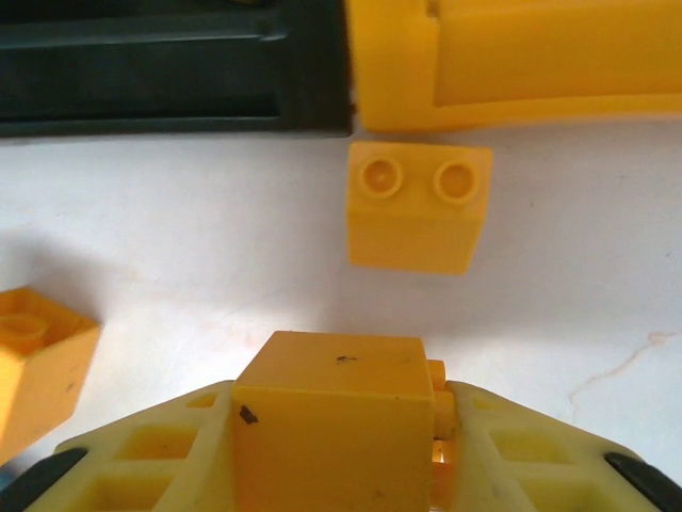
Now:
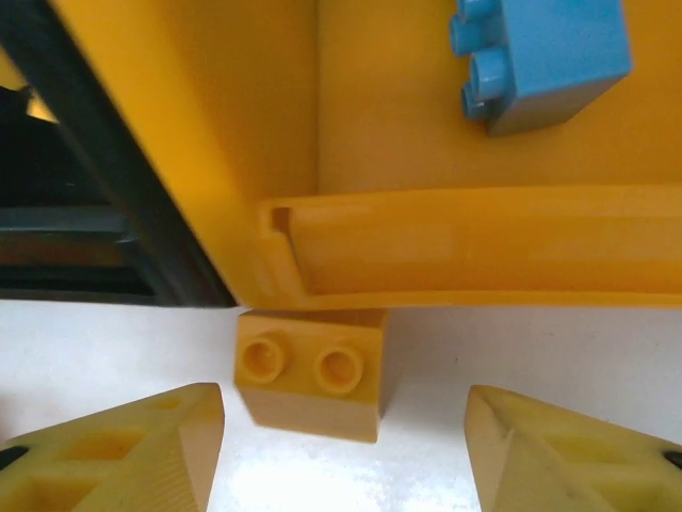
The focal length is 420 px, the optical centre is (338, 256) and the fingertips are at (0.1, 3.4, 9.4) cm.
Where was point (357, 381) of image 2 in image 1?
[474, 192]
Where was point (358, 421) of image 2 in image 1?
[460, 244]
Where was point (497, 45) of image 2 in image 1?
out of view
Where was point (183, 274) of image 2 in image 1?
[318, 83]
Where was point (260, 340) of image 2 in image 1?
[381, 157]
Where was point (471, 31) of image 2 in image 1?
out of view
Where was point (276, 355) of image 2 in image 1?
[396, 171]
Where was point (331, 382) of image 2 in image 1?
[448, 194]
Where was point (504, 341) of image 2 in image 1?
[576, 186]
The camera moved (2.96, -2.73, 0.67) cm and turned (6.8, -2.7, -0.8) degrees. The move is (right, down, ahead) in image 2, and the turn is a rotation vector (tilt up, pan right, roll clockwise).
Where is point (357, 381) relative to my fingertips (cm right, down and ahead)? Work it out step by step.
In image 1: (474, 192)
Lens distortion: small
Corrected for the turn = (474, 192) rotated by (-6.8, 2.7, 0.8) degrees = (495, 244)
Parallax in x = 495 - 357 = 138 px
Pixels from centre = 495 - 338 = 157 px
Depth = (focal length · move right - pixels from centre · move ahead) / parallax = (420 · 2.96 - 157 · 0.67) / 138 = (1243.2 - 105.19) / 138 = 1138.01 / 138 = 8.2 cm
Right of the camera = (x - centre x) · depth / focal length = (357 - 338) · 8.2 / 420 = 0.4 cm
Down from the camera = (y - centre y) · depth / focal length = (381 - 256) · 8.2 / 420 = 2.4 cm
Offset = (right, down, depth) - fingertips = (0.4, 2.4, 8.2) - (0.1, 3.4, 9.4) = (0.3, -1.0, -1.2) cm
If I closed now, would that point be between the fingertips? maybe
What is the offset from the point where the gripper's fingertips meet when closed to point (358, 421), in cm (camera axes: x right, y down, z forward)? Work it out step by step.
In image 1: (460, 244)
Lens distortion: small
Corrected for the turn = (460, 244) rotated by (-6.8, 2.7, 0.8) degrees = (482, 296)
Parallax in y = 296 - 421 = -125 px
Pixels from centre = 296 - 256 = 40 px
Depth = (focal length · move down - pixels from centre · move ahead) / parallax = (420 · (-2.73) - 40 · 0.67) / (-125) = (-1146.6 - 26.8) / (-125) = -1173.4 / (-125) = 9.4 cm
Right of the camera = (x - centre x) · depth / focal length = (358 - 338) · 9.4 / 420 = 0.4 cm
Down from the camera = (y - centre y) · depth / focal length = (421 - 256) · 9.4 / 420 = 3.7 cm
Offset = (right, down, depth) - fingertips = (0.4, 3.7, 9.4) - (0.1, 3.4, 9.4) = (0.3, 0.3, 0.0) cm
If I closed now, would that point be between the fingertips? yes
